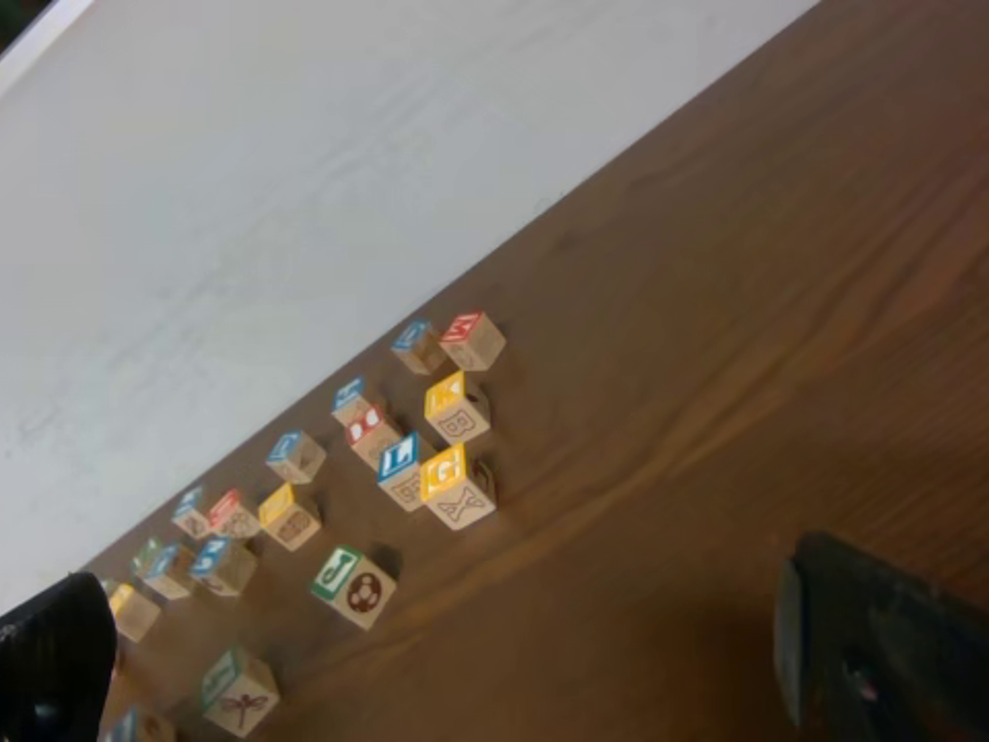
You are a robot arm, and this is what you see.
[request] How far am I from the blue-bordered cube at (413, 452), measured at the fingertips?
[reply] 0.302 metres
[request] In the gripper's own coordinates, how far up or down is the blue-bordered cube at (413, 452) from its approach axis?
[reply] down 0.138 metres
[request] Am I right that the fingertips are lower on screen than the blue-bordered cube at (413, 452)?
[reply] yes
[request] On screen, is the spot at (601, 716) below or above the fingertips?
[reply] below
